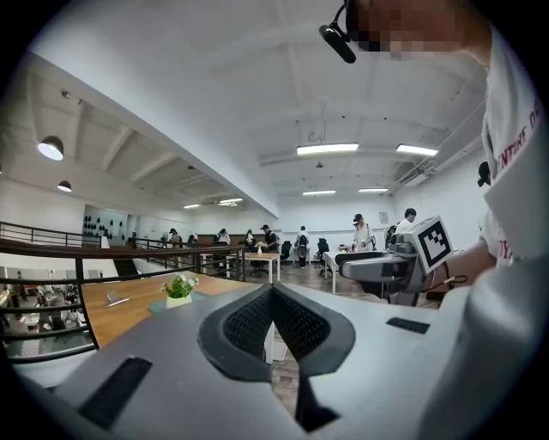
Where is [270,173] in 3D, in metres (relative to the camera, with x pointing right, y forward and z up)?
(-0.045, 4.320, 1.655)

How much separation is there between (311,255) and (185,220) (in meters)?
6.195

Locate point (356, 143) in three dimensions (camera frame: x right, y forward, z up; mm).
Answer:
(1610, 2001, 1489)

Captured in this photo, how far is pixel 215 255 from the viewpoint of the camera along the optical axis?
3.227m

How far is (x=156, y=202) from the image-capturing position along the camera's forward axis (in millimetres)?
4833

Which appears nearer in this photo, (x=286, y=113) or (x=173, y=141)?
(x=173, y=141)

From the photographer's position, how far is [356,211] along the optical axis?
5.366 meters

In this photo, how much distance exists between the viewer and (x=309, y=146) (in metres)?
2.210

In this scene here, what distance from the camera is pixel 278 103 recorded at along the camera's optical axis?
200.2 centimetres

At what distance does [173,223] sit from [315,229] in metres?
6.682

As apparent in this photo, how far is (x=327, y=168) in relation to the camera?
157.03 inches

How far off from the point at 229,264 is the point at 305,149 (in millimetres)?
3078

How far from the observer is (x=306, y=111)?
2.145m

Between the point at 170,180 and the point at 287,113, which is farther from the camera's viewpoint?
the point at 170,180

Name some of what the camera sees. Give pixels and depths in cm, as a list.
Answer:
- pot (178, 292): 46.9 cm

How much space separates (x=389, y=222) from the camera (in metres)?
4.969

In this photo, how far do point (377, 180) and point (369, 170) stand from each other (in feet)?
3.369

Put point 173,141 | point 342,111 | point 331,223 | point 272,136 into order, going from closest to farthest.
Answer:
point 173,141
point 342,111
point 272,136
point 331,223
